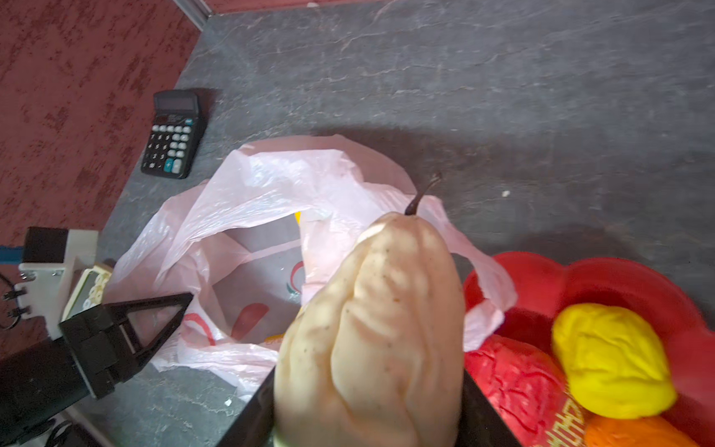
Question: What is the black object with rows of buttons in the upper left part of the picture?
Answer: A calculator

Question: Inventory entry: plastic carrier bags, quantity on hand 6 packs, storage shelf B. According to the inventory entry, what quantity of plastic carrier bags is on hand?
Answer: 6 packs

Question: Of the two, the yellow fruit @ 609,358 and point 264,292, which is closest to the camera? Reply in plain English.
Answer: The yellow fruit @ 609,358 is nearer the lens.

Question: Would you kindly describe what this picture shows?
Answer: A gripper holds a pale, pear-shaped object with a dark stem above a grey surface on which an open plastic bag and a red container of brightly coloured items rest.

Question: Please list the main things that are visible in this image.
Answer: A pale pear-shaped object, a plastic bag, a calculator, a red container holding colourful items, and a black robotic gripper are visible on a grey surface.

